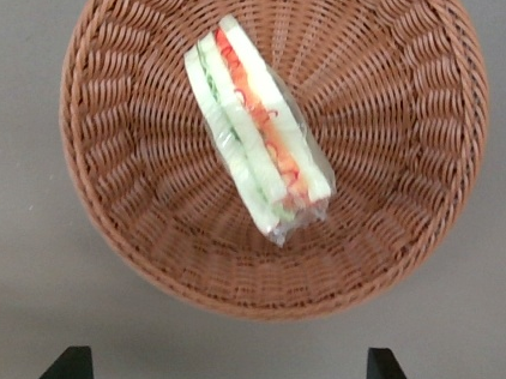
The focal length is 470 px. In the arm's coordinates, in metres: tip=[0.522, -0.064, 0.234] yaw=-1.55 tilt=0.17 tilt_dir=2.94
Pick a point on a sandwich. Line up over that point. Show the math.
Sandwich: at (259, 127)
Where the gripper would land: (261, 176)
Error right in the image ~ 0.004 m
Error up in the image ~ 0.057 m
Image right, in the arm's axes = (cos(yaw), sin(yaw)) = (cos(-1.55), sin(-1.55)) = (0.021, -1.000)
Image up, in the arm's axes = (-sin(yaw), cos(yaw)) = (1.000, 0.021)
Move = error right * image right + error up * image up = 0.004 * (0.021, -1.000) + 0.057 * (1.000, 0.021) = (0.057, -0.003) m
Target = tip + move = (0.522, -0.064) + (0.057, -0.003) = (0.579, -0.067) m
Distance to move = sqrt(0.057**2 + (-0.003)**2) = 0.057 m
Lined up to begin with (within 0.02 m)? 0.057 >= 0.02, so no
